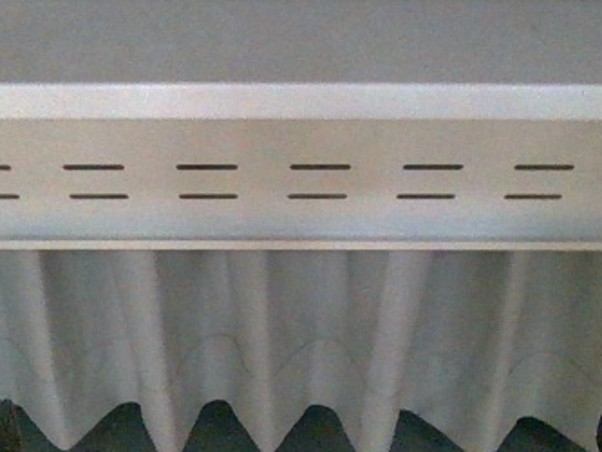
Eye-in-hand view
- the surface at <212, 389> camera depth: 73.4 cm
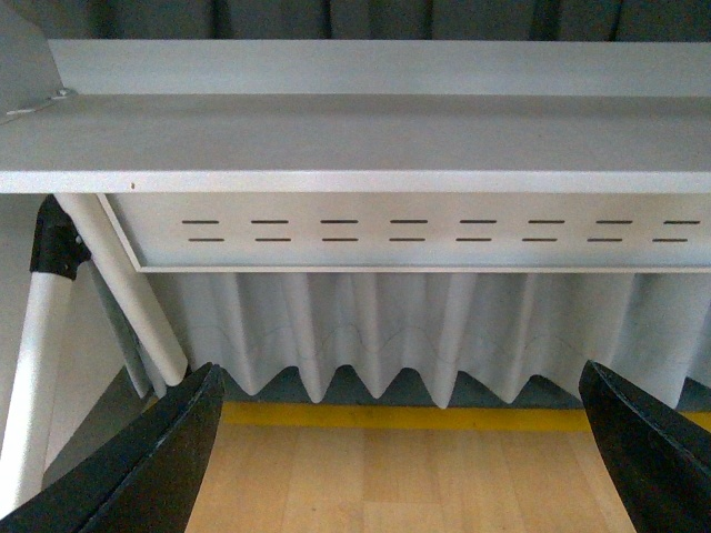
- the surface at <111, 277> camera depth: 54.0 cm
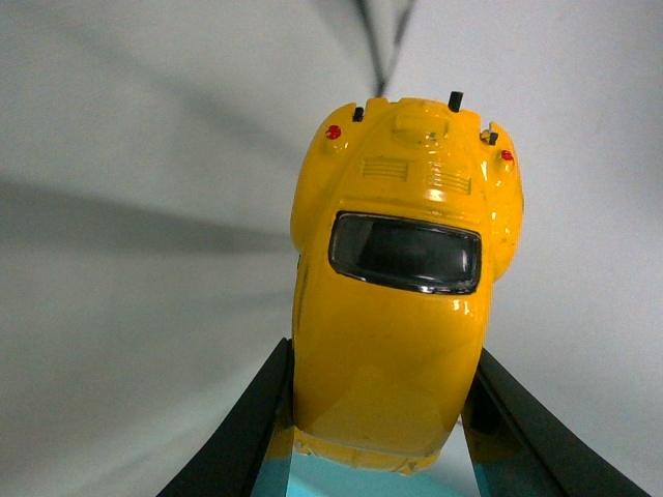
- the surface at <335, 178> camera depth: 7.9 cm
